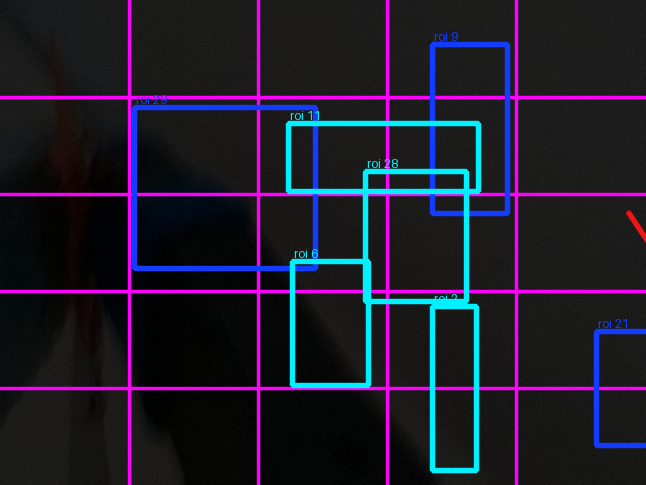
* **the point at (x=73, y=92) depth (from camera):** 121.4 centimetres
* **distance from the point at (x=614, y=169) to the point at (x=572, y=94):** 5.9 centimetres
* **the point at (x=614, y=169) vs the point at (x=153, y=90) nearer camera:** The point at (x=614, y=169)
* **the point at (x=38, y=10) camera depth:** 125.0 centimetres
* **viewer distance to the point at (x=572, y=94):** 66.4 centimetres
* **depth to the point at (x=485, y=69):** 71.0 centimetres
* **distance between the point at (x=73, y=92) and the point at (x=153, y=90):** 20.5 centimetres
